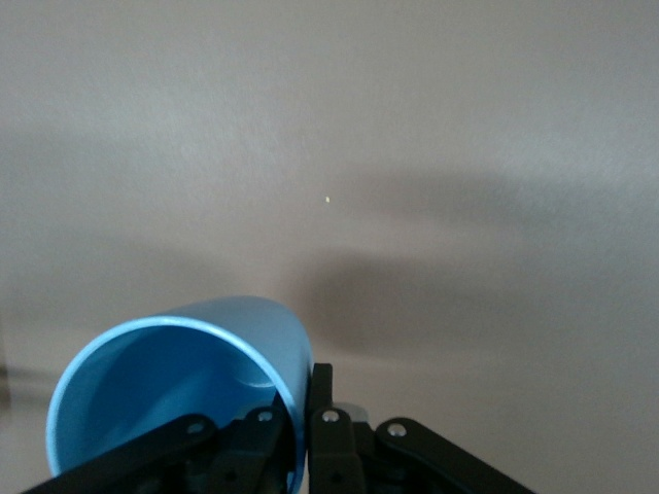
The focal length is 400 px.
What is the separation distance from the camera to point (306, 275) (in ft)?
0.97

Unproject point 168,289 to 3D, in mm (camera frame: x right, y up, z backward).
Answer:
(-125, -29, -302)

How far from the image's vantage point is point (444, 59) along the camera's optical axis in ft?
0.86

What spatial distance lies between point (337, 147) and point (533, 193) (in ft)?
0.46

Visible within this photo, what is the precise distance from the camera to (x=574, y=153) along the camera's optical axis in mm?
271

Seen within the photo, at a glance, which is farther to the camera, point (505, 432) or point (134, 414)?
point (505, 432)

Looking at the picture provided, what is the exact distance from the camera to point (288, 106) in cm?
27.1

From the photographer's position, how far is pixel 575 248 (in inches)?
11.21

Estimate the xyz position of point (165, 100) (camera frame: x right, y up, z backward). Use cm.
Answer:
(-11.5, 10.4, -27.2)

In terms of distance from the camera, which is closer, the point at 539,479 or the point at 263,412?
the point at 263,412

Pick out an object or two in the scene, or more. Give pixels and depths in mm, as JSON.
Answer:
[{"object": "cup", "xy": [176, 395], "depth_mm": 174}]

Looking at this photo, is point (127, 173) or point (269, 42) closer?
point (269, 42)

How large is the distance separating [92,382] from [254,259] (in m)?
0.17

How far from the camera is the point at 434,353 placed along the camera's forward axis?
30.5cm

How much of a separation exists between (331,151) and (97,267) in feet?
0.64

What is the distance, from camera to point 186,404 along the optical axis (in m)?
0.18

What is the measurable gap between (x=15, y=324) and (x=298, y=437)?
0.998ft

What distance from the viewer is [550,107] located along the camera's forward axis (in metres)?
0.27
